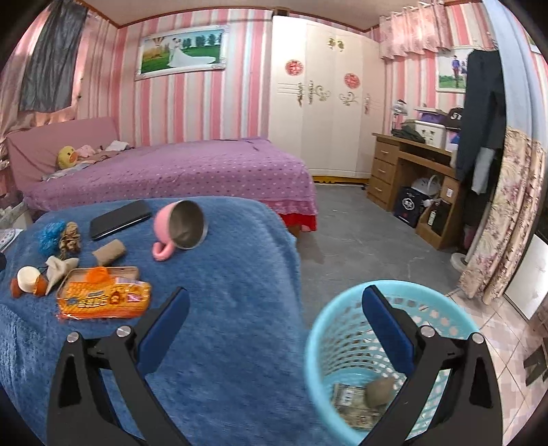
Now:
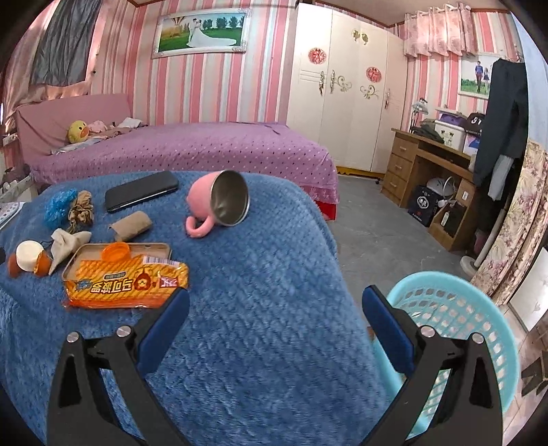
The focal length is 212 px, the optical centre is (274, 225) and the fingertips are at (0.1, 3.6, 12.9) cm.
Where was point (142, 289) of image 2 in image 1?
[115, 303]
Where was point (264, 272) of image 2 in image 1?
[210, 288]
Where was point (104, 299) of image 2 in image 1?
[87, 312]
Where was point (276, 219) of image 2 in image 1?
[230, 240]
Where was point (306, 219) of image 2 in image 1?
[259, 237]
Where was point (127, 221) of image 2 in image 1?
[106, 248]
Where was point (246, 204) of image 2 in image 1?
[203, 229]
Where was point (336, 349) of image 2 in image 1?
[260, 355]
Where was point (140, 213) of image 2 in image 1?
[116, 241]
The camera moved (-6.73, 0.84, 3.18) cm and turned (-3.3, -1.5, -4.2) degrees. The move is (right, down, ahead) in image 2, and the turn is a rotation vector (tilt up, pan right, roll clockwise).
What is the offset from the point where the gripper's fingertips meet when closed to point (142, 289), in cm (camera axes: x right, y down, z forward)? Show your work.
Same point in image 1: (115, 303)
Lens distortion: too large to triangulate
Depth by eye: about 16.4 cm
Right of the camera: about -12.4 cm
Down from the camera: about 6.0 cm
From the fingertips = (right, down, depth) - fingertips = (-12.4, 6.0, 16.4) - (0.1, 3.6, 12.9) = (-12.5, 2.4, 3.5) cm
Between the fingers? no
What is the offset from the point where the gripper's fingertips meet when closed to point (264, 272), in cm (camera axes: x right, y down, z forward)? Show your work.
Same point in image 1: (210, 288)
Lens distortion: too large to triangulate
Depth by eye: about 22.1 cm
Right of the camera: about -1.1 cm
Down from the camera: about 5.1 cm
From the fingertips = (right, down, depth) - fingertips = (-1.1, 5.1, 22.1) - (0.1, 3.6, 12.9) = (-1.2, 1.5, 9.2) cm
Between the fingers? no
